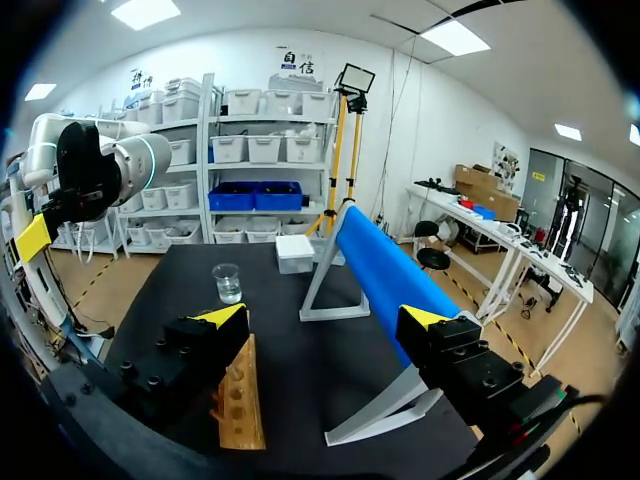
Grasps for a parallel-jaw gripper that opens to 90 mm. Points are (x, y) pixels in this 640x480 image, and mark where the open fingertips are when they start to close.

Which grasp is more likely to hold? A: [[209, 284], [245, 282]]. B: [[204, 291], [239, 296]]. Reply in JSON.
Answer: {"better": "A", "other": "misses"}

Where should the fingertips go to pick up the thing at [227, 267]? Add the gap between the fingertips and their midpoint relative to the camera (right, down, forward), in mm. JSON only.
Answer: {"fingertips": [[210, 283], [244, 277]], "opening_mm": 86, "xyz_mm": [-232, 115, 462]}

